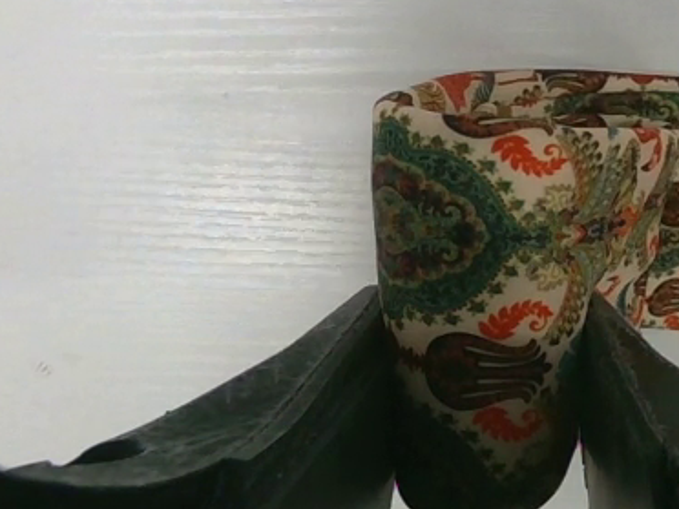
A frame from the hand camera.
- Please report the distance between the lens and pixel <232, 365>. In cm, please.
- about 22.6 cm
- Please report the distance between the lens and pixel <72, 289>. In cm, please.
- about 22.4 cm
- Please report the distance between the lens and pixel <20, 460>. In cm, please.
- about 24.5 cm
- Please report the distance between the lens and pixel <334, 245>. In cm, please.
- about 21.0 cm
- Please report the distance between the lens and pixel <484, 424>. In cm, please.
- about 11.9 cm
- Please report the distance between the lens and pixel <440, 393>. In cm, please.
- about 11.9 cm
